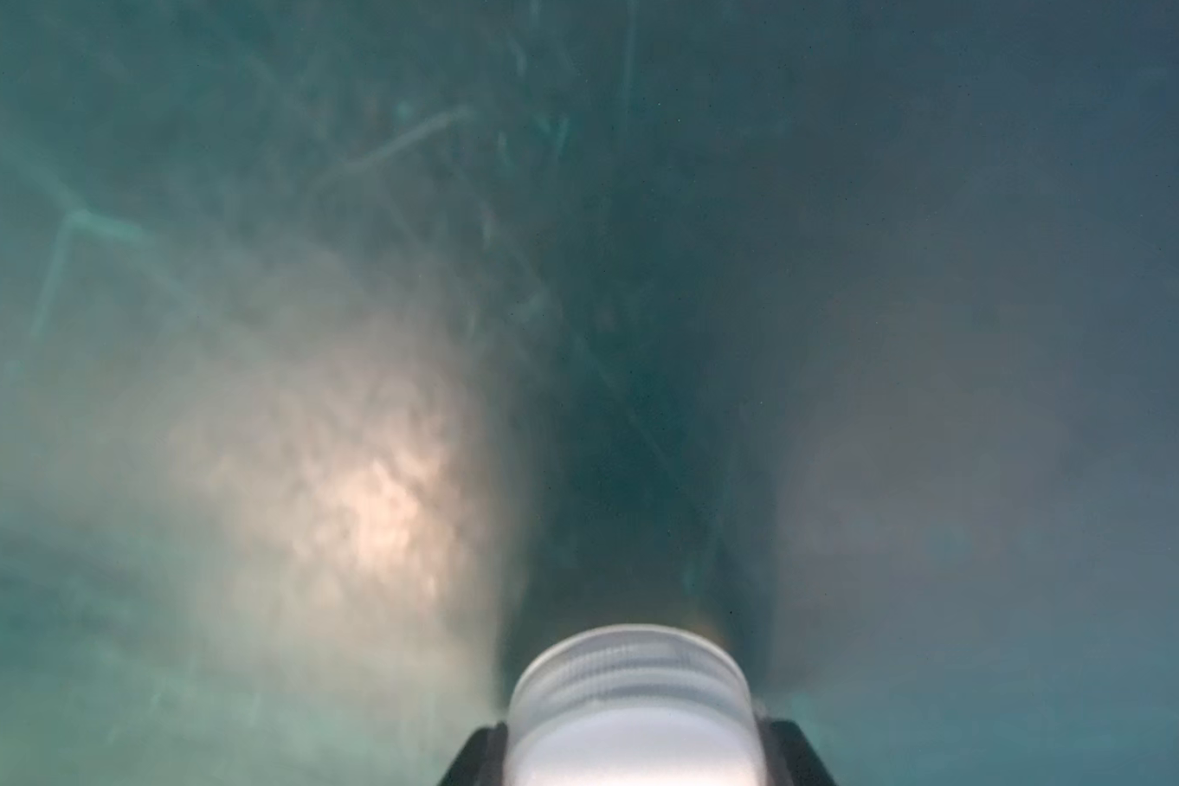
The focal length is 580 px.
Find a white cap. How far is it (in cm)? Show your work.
Location: (632, 776)
Opposite edges: (506, 757), (762, 757)
Apparent size = 762 − 506 = 256 px
True size ≈ 3.5 cm
Depth = focal length × true size ÷ apparent size = 580 × 3.5 ÷ 256 = 7.9 cm
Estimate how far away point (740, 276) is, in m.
0.07
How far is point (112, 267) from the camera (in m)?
0.07
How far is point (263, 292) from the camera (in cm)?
6.7
